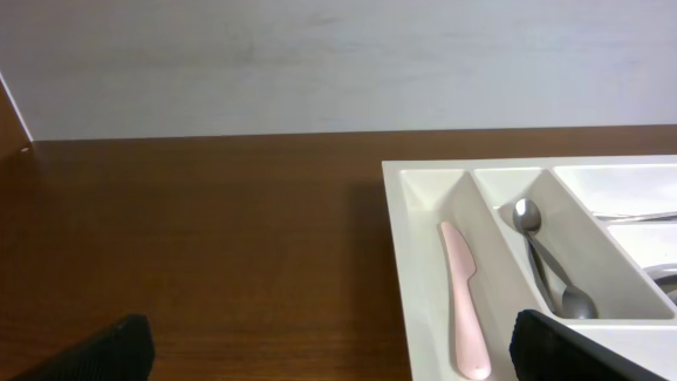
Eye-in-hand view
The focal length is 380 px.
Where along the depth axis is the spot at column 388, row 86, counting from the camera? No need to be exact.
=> Approximately 59cm.
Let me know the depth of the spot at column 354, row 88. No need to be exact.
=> Approximately 60cm.
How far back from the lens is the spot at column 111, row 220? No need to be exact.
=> Approximately 44cm.
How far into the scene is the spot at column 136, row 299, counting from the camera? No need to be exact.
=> Approximately 33cm.
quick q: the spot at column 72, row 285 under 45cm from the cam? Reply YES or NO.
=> YES.
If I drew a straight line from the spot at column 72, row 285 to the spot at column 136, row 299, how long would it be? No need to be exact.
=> Approximately 7cm.
